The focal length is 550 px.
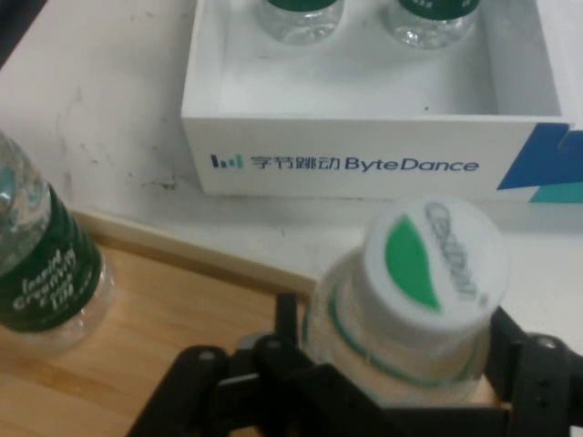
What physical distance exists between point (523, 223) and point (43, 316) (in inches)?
10.49

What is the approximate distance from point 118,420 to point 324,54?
26.8 cm

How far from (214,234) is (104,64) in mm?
161

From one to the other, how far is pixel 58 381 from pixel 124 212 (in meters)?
0.103

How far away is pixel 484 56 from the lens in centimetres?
38.7

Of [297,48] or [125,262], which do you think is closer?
[125,262]

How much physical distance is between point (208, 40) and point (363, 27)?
0.421ft

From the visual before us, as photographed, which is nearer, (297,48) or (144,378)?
(144,378)

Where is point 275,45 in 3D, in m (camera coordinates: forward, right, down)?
(0.395, -0.012, -0.123)

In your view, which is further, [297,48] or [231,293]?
[297,48]

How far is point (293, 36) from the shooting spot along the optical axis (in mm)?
384

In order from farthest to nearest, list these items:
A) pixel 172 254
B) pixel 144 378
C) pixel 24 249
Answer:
pixel 172 254 → pixel 144 378 → pixel 24 249

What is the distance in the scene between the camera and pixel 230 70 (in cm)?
38.6

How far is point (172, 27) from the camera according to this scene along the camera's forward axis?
0.410 metres

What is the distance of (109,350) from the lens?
0.982 feet

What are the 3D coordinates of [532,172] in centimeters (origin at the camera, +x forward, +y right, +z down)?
(30.9, 13.4, -2.5)

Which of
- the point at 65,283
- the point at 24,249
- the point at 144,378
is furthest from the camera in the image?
the point at 144,378

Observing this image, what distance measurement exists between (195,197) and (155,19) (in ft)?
0.517

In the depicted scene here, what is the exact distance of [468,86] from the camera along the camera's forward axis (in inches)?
14.82

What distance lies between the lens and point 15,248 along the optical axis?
21.9 centimetres

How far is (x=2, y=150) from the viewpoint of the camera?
0.206 m

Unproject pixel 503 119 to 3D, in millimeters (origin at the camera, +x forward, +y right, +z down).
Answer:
(271, 103, -48)

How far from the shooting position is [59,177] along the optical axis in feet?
1.160
